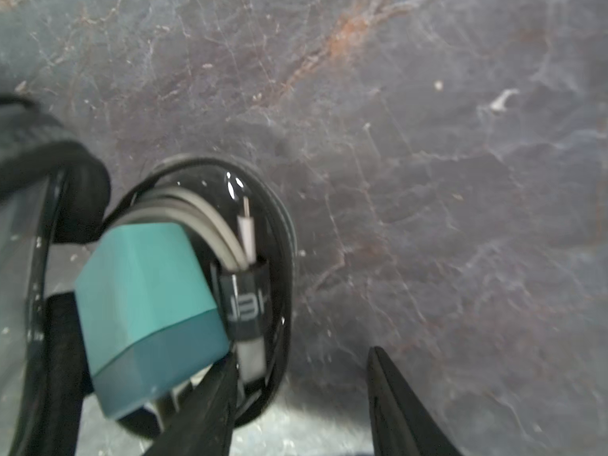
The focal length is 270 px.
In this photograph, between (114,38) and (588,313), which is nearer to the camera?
(588,313)

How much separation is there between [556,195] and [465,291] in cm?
4.0

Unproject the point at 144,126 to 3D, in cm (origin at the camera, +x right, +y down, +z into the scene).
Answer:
(-6.8, -4.0, 11.1)

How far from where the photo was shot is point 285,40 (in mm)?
98

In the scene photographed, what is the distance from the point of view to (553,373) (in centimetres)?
9.1

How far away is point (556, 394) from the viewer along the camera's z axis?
91 millimetres

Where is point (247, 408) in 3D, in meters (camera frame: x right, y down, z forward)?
(-0.021, 0.061, 0.098)

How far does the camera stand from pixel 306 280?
0.339 feet

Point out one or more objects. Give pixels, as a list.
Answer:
- white cable (189, 218)

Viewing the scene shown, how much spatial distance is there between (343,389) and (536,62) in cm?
12.3

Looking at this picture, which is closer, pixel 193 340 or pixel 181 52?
pixel 193 340

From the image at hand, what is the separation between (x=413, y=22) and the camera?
90 millimetres

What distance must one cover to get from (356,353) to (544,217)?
76 millimetres

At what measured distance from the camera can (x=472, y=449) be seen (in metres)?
0.097

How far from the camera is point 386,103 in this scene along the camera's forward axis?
0.094 meters

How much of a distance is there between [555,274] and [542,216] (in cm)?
1.8

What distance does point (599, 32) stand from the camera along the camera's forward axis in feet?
0.267

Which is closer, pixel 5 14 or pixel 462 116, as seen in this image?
pixel 462 116
